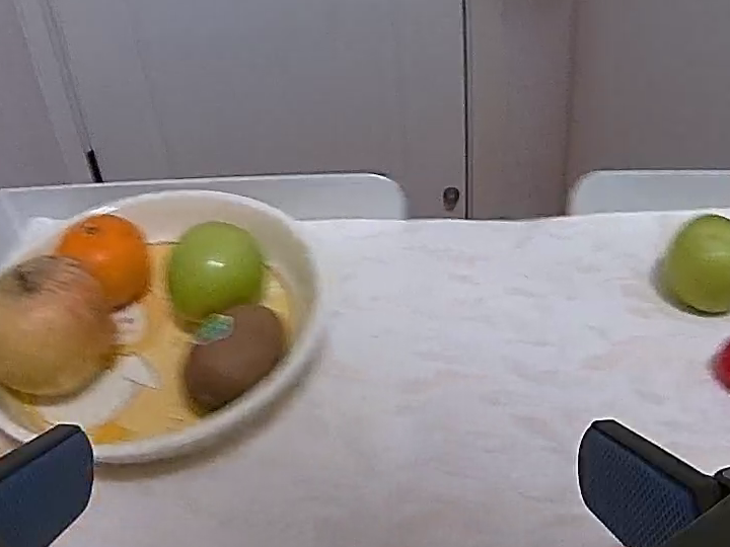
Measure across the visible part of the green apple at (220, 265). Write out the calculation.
Real size ~ 5.1 cm
Opposite edges: (167, 282), (261, 252)
Size in pixels = sqrt((261 - 167)**2 + (282 - 252)**2) = 99 px
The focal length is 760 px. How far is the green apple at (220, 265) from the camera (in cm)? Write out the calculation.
Depth = focal length * real size / size in pixels = 760 * 5.1 / 99 = 39.2 cm
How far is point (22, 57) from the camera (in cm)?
131.8
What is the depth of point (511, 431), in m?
0.341
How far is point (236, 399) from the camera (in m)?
0.337
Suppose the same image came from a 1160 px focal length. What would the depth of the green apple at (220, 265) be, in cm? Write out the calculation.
Depth = focal length * real size / size in pixels = 1160 * 5.1 / 99 = 59.8 cm
